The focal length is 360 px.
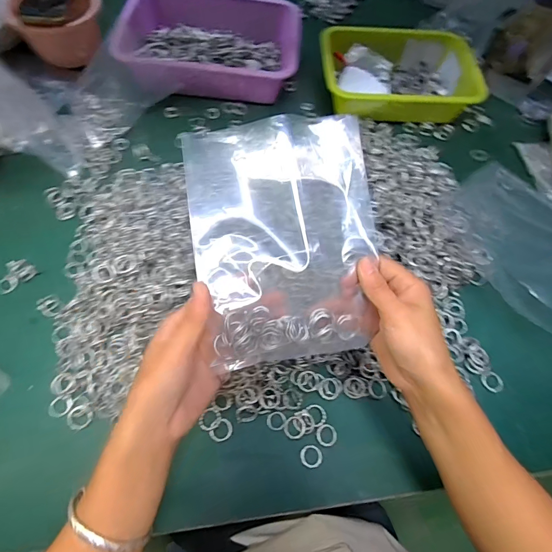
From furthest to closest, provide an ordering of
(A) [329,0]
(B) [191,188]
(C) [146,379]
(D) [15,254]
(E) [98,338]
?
(A) [329,0] → (D) [15,254] → (E) [98,338] → (B) [191,188] → (C) [146,379]

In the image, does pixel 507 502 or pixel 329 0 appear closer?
pixel 507 502

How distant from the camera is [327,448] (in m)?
0.401

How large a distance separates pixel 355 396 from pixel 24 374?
0.391 meters

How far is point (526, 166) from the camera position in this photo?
0.629m

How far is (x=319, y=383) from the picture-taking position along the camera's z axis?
43.0 centimetres

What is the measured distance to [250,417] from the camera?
40.9cm

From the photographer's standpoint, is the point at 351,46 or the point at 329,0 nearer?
the point at 351,46

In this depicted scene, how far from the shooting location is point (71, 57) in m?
0.662

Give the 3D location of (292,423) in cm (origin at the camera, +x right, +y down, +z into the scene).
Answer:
(1.9, 16.8, 41.0)

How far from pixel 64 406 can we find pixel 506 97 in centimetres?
91.8

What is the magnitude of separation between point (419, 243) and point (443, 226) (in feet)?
0.144

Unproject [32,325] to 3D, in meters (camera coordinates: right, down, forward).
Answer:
(-0.300, 0.061, 0.444)

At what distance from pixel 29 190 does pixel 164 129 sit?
226mm

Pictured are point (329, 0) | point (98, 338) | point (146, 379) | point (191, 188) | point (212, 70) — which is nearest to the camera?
point (146, 379)

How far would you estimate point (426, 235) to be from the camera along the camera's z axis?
0.480m

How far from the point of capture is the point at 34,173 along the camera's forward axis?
1.774 feet

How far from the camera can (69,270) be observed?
1.570 feet

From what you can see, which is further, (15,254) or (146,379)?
(15,254)

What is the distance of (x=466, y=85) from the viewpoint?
639 mm

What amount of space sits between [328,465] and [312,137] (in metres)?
0.338

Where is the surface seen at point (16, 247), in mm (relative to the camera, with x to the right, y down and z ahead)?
(-358, -40, 498)

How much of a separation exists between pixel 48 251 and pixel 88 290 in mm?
114
